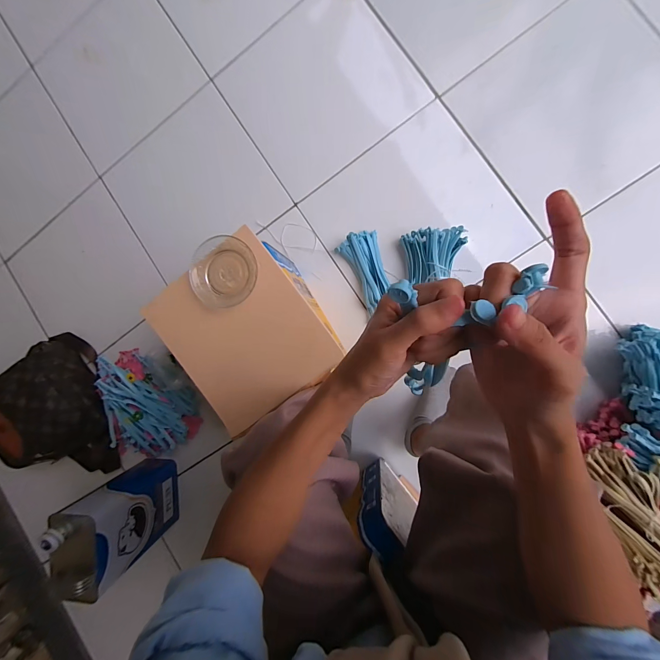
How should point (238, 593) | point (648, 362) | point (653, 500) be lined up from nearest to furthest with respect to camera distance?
point (238, 593) < point (653, 500) < point (648, 362)

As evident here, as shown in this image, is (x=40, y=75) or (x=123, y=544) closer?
(x=123, y=544)

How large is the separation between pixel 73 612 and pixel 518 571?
1120 millimetres

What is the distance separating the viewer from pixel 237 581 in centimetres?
22.6

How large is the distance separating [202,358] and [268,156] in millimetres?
536

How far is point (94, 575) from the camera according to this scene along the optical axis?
543 mm

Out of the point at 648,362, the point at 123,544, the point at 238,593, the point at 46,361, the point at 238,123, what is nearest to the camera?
the point at 238,593

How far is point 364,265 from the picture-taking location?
0.677 meters

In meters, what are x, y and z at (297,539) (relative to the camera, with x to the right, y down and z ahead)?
(-0.035, 0.216, 0.310)

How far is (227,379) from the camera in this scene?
0.508 meters

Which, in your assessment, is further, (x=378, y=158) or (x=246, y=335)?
(x=378, y=158)

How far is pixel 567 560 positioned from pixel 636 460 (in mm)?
433

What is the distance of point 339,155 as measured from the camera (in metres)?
0.737

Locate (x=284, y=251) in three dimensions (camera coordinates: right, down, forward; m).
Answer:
(-0.113, -0.192, 0.728)

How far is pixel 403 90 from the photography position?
27.00 inches

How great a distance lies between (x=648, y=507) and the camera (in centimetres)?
47.1

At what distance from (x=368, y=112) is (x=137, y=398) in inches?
34.05

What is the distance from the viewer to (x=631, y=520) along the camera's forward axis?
48.3 centimetres

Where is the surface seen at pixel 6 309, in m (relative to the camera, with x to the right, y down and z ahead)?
(-1.131, -0.074, 1.019)

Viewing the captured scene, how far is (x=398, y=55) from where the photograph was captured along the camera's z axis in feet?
2.244

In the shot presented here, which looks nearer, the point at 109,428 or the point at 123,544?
the point at 123,544

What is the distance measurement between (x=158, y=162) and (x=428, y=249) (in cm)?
68.9

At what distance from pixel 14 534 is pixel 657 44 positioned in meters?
1.826
